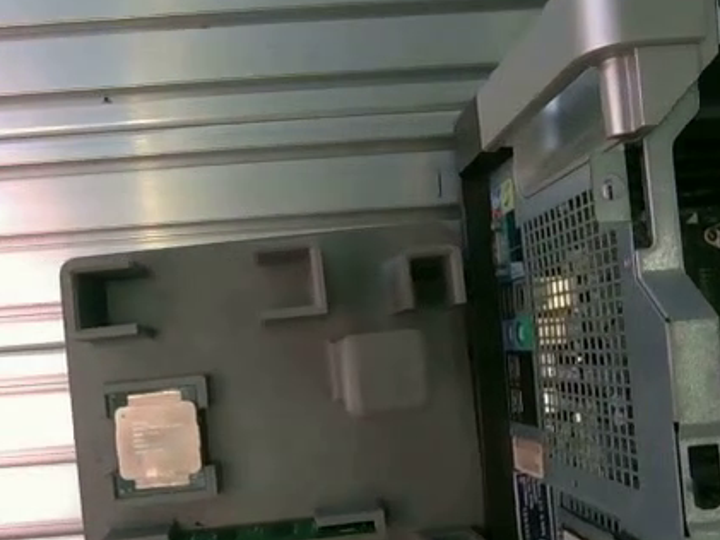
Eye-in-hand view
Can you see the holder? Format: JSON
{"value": true}
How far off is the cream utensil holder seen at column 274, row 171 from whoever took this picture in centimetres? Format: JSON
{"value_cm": null}
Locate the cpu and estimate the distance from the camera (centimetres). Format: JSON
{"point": [158, 438], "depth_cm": 33.5}
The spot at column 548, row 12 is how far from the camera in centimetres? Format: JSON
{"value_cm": 25.8}
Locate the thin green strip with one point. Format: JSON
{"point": [243, 534]}
